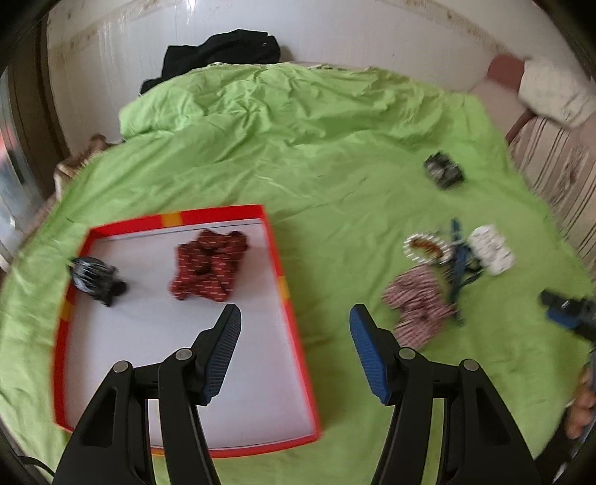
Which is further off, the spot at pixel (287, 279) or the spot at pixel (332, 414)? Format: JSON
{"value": "spot at pixel (287, 279)"}
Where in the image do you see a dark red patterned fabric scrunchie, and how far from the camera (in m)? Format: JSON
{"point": [209, 270], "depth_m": 0.215}
